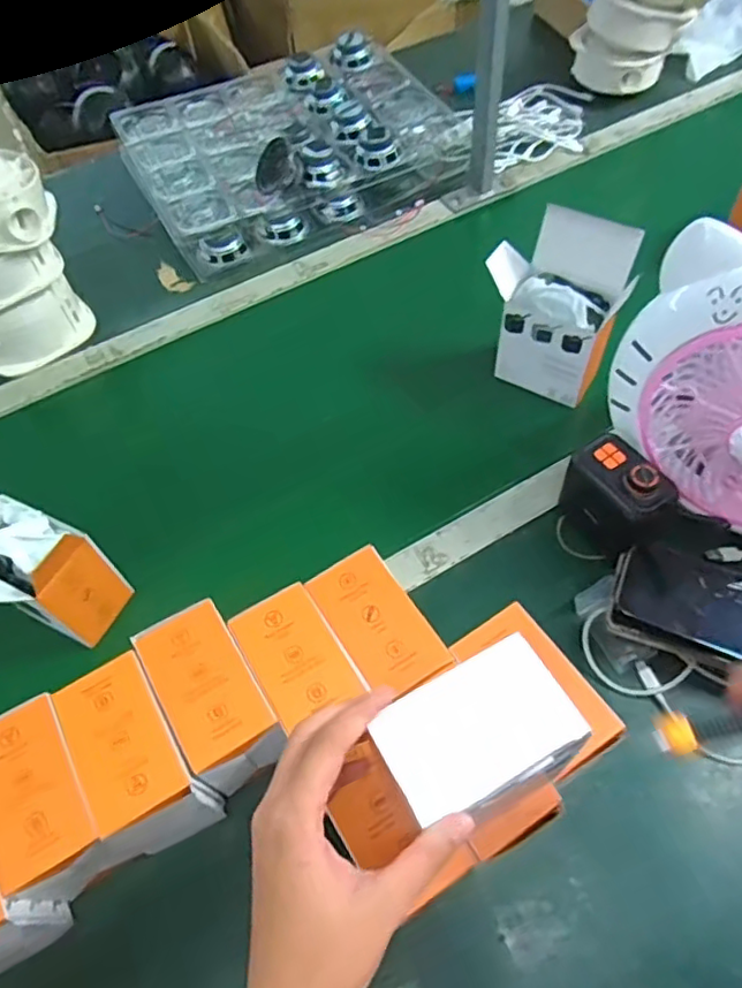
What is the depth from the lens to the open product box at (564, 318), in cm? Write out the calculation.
Edge pixels: (588, 214), (517, 387)
Real size across the view ≈ 19.6 cm
Size in the image = sqrt((588 - 517)^2 + (387 - 214)^2) = 187 px
Focal length ≈ 660 px
Depth = focal length * real size / size in the image = 660 * 19.6 / 187 = 69.2 cm
